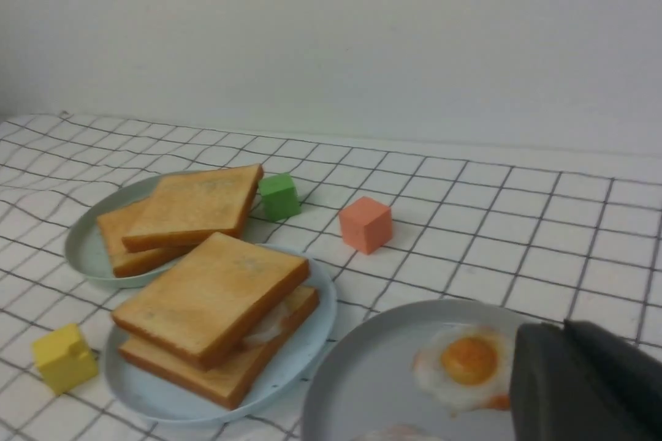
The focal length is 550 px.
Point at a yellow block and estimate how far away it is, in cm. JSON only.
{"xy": [66, 363], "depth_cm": 43.1}
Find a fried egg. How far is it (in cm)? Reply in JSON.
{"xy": [461, 369], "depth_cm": 38.2}
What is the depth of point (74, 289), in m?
0.550
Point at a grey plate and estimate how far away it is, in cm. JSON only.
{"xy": [365, 397], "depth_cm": 38.7}
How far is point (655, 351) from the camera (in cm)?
38.1
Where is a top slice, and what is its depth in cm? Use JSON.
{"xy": [199, 203], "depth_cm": 56.7}
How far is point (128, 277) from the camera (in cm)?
52.7
